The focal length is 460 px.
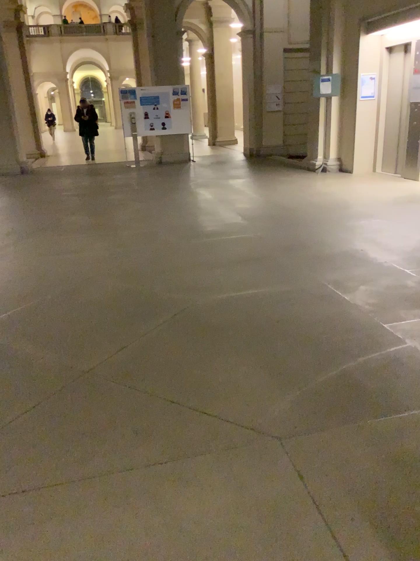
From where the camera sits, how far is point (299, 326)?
9.73ft

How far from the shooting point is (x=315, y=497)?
168 centimetres

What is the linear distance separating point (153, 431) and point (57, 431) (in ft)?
1.45

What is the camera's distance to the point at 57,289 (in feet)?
12.5

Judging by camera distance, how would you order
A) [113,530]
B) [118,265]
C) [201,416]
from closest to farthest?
[113,530]
[201,416]
[118,265]

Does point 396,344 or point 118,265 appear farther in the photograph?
point 118,265

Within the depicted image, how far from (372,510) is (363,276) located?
7.79 feet

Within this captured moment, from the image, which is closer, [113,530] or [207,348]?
[113,530]

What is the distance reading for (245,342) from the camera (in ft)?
9.25

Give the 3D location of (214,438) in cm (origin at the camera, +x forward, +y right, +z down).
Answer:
(201, 2, 71)

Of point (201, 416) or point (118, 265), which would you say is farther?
point (118, 265)

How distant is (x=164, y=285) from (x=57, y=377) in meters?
1.43

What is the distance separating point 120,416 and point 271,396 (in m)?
0.73

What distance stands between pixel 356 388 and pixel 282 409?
1.37 ft

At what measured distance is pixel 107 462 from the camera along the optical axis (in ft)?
6.23

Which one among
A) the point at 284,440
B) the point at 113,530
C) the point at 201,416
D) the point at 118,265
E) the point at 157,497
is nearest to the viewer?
the point at 113,530

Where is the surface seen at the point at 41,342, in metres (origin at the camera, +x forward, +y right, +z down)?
(2.94, -1.06, 0.43)

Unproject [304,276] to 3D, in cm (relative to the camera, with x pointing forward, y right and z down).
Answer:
(383, 78, 1)

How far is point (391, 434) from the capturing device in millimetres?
1970

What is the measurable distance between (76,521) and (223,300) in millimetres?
2021

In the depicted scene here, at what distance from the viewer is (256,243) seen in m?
4.79

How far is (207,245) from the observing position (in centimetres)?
480

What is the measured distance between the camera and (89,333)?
9.95 ft
